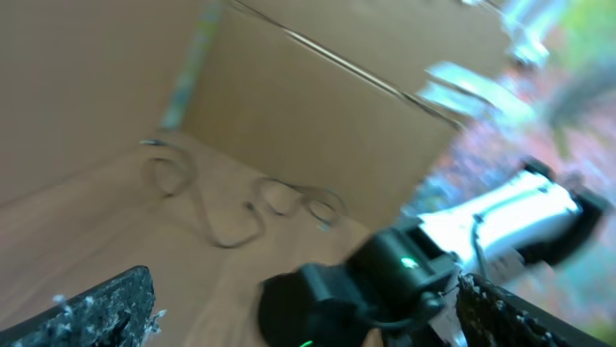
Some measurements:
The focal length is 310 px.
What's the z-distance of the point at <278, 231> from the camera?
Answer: 82.5 cm.
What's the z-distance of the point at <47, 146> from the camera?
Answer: 55.1 cm.
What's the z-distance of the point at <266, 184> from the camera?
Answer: 100.9 cm.
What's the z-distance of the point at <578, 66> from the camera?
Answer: 87.3 cm.
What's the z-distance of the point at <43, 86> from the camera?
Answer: 48.6 cm.
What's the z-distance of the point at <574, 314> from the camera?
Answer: 118.3 cm.
